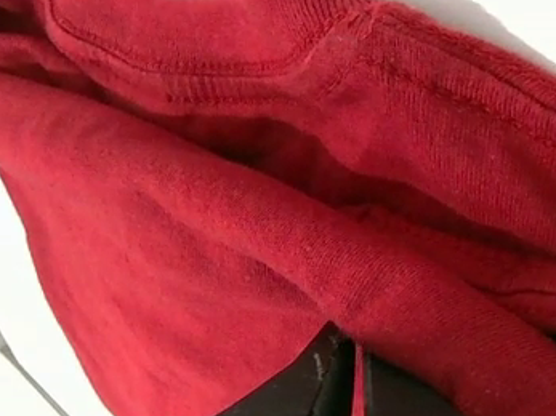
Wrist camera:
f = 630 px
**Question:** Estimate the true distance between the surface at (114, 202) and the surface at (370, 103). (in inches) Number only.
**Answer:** 3.7

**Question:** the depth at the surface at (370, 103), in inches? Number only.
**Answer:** 4.4

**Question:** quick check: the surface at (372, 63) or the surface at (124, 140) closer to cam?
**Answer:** surface at (372, 63)

